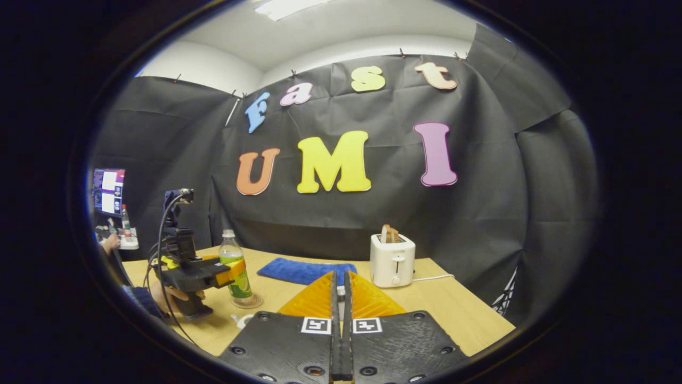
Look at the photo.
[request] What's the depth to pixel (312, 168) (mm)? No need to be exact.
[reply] 771 millimetres
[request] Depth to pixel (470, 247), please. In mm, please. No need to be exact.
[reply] 517 millimetres
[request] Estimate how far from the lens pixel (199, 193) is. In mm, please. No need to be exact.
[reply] 911 millimetres
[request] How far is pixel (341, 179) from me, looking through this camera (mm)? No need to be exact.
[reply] 714 millimetres
